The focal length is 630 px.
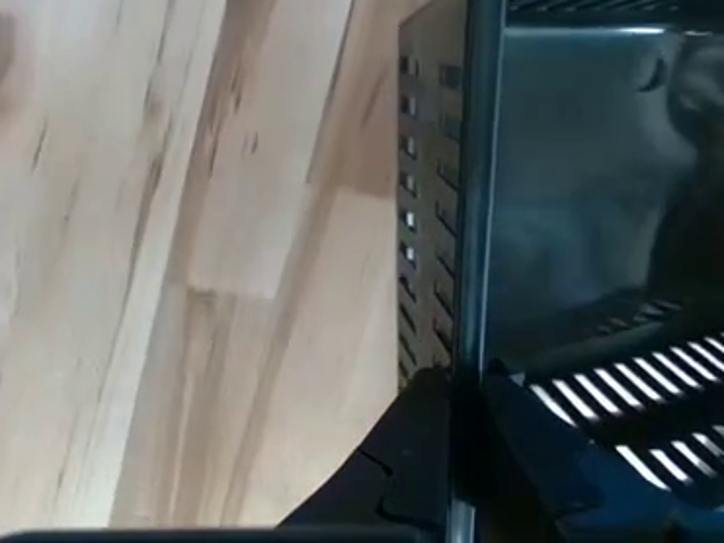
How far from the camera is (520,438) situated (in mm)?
76

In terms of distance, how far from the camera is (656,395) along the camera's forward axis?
193mm

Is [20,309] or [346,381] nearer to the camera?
[20,309]

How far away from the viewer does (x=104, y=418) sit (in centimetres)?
23.2

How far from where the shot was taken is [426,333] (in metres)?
0.133

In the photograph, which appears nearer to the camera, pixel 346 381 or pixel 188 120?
pixel 188 120

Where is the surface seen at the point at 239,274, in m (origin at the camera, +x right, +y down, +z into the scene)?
(-0.046, 0.001, 0.244)

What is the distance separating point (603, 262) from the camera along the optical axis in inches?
8.44

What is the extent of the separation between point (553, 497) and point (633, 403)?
145 millimetres

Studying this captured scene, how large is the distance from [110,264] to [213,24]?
0.294 feet

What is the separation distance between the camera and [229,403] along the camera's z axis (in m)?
0.254

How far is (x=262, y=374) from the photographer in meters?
0.258

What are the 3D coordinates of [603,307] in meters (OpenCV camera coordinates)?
(0.085, 0.013, 0.218)

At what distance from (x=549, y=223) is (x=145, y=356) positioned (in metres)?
0.151

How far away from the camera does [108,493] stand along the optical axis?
23.9cm

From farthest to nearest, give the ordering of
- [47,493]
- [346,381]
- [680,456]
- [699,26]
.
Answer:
[346,381], [47,493], [699,26], [680,456]

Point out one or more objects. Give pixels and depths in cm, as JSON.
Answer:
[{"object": "hollow", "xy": [676, 188], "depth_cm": 21.7}]

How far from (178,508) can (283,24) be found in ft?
0.627
